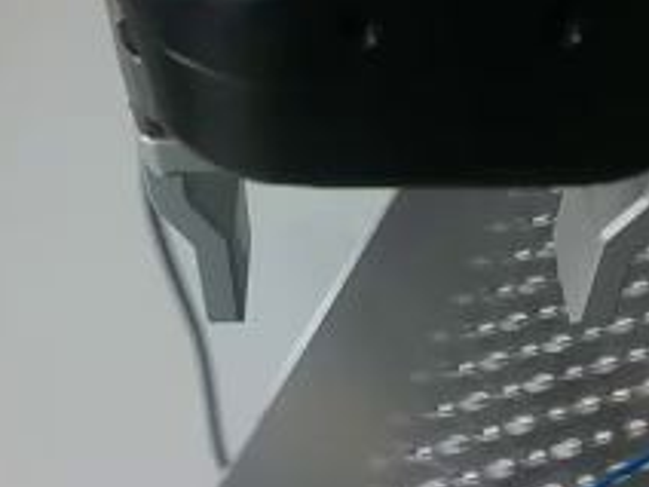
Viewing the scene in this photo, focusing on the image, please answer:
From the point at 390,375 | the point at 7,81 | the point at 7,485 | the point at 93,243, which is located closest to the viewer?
the point at 7,485

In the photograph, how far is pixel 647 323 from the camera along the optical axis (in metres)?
0.392

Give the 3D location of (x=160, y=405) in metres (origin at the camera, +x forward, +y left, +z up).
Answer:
(0.366, 0.065, -0.064)

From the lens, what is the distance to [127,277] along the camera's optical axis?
0.394 meters

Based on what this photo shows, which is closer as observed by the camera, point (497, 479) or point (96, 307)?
point (497, 479)

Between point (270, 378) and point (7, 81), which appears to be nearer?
point (270, 378)

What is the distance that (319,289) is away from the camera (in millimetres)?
394

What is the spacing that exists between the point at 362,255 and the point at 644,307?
122mm

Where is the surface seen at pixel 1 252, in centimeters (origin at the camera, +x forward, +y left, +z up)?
(39.7, 13.7, -0.4)

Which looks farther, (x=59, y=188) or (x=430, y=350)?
(x=59, y=188)

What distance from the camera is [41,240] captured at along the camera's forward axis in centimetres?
40.1

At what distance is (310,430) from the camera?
0.363m

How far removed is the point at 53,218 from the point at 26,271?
0.088ft

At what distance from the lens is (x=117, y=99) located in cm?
43.9

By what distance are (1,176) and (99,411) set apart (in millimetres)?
122

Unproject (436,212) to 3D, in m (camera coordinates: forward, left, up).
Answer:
(0.414, -0.050, 0.014)

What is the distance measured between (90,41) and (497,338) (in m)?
0.241

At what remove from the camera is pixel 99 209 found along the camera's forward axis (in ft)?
1.342

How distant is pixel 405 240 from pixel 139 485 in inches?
5.96

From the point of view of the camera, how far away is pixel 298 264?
39.9 centimetres

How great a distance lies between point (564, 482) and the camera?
1.173 feet

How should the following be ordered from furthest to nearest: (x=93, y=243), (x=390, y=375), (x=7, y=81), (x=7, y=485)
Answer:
(x=7, y=81) > (x=93, y=243) > (x=390, y=375) > (x=7, y=485)
